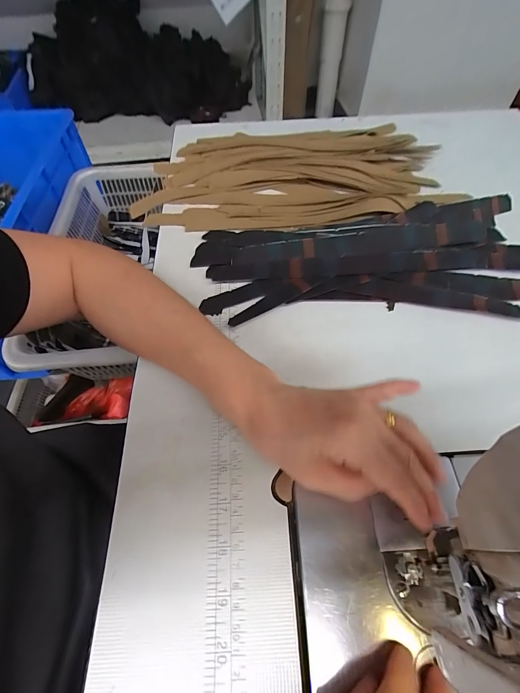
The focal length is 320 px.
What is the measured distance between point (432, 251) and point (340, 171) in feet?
0.53

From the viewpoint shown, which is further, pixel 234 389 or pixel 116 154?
pixel 116 154

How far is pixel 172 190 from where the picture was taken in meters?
0.41

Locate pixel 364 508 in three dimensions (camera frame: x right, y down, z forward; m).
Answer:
(0.072, 0.111, 0.222)

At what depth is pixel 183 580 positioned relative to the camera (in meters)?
0.20

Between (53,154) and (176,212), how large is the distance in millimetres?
479

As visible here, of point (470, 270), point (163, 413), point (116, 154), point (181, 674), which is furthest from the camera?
point (116, 154)

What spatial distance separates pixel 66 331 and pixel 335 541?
19.29 inches

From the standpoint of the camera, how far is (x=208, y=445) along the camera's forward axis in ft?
0.80

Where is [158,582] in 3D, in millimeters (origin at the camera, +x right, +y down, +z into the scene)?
(-63, 146, 201)

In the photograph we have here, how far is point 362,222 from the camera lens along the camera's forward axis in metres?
0.35

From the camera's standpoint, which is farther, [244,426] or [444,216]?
[444,216]

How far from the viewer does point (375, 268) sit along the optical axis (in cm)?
32.3

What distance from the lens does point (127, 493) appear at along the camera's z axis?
0.23 m

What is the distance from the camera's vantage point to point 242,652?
183 millimetres

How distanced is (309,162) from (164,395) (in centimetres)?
34.4

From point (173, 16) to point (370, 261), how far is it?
1.92m

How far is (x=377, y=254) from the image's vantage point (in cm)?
32.8

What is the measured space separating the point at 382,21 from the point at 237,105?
2.946ft

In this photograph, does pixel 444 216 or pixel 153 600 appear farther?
pixel 444 216

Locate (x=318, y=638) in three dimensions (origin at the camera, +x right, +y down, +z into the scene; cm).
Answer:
(3.3, 16.7, 18.5)

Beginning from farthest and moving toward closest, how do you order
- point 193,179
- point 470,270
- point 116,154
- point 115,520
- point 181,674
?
point 116,154 → point 193,179 → point 470,270 → point 115,520 → point 181,674

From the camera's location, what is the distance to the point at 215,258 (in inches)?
13.36
